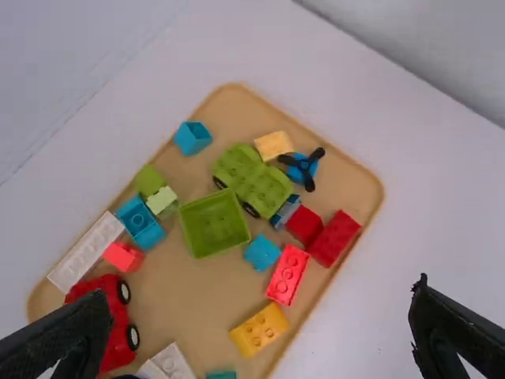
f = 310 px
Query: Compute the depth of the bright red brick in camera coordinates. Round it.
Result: 35 cm
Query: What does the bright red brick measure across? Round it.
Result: 3 cm
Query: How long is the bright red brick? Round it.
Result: 6 cm
